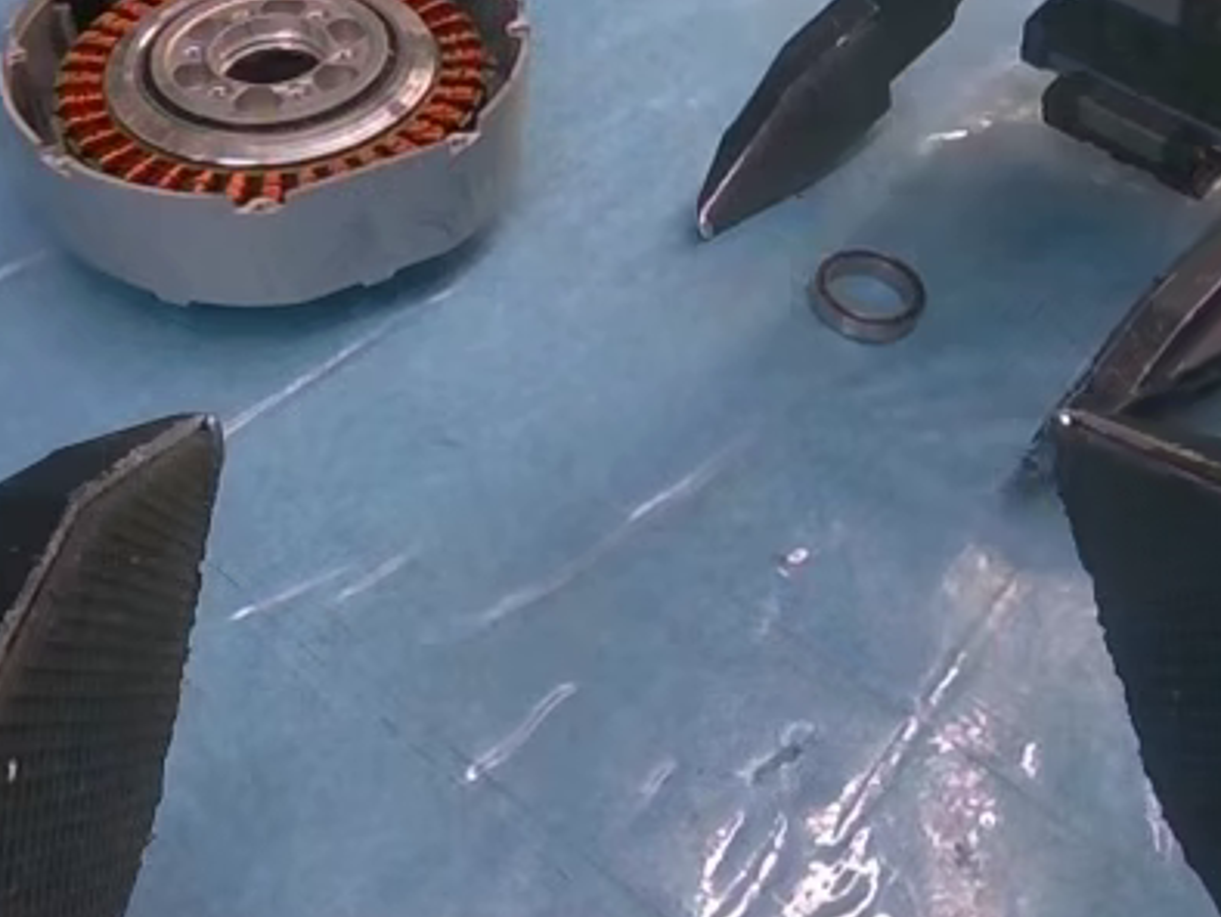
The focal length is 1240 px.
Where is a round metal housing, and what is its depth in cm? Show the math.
Position in the image: (268, 72)
Edges: (32, 163), (528, 39)
Apparent span = √((528 − 32)² + (163 − 39)²) = 511 px
Real span ≈ 8.7 cm
Distance from the camera = focal length × real span / apparent span = 1240 × 8.7 / 511 = 21.1 cm
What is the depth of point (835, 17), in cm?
23.6
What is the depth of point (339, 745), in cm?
15.9
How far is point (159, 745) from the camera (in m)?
0.089
